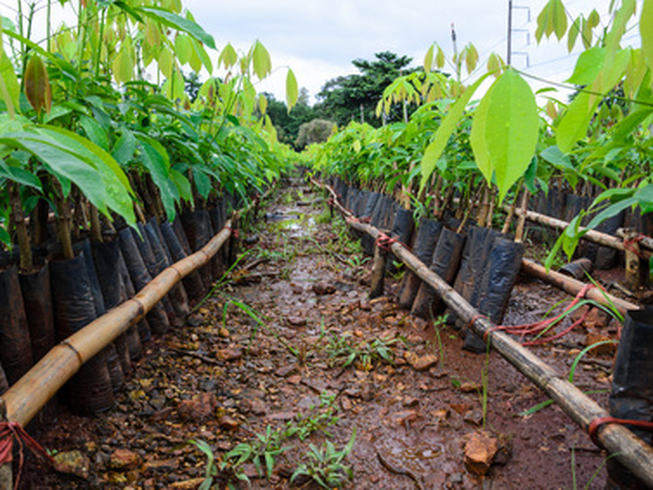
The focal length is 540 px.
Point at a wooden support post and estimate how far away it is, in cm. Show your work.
Location: (633, 262)
Edges: (631, 229), (634, 291)
Span in pixels = √((634 - 631)² + (291 - 229)²) = 62 px
Real span ≈ 21.5 cm
Distance from the camera = focal length · real span / span in pixels = 540 · 21.5 / 62 = 187.3 cm
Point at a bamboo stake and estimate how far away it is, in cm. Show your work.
Location: (586, 236)
Edges: (503, 206), (650, 255)
Span in pixels = √((650 - 503)² + (255 - 206)²) = 155 px
Real span ≈ 68.0 cm
Distance from the camera = focal length · real span / span in pixels = 540 · 68.0 / 155 = 236.9 cm
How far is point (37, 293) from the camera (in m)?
1.271
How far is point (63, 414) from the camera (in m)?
1.412
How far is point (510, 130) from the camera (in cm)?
60.3
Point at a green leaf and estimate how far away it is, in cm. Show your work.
Location: (511, 128)
Edges: (501, 201), (513, 70)
Span in pixels = √((513 - 501)² + (201 - 70)²) = 132 px
Real span ≈ 14.7 cm
Distance from the camera = focal length · real span / span in pixels = 540 · 14.7 / 132 = 60.1 cm
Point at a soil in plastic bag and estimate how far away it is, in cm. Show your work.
Location: (71, 322)
Edges: (64, 262), (96, 412)
Span in pixels = √((96 - 64)² + (412 - 262)²) = 153 px
Real span ≈ 38.9 cm
Distance from the camera = focal length · real span / span in pixels = 540 · 38.9 / 153 = 137.3 cm
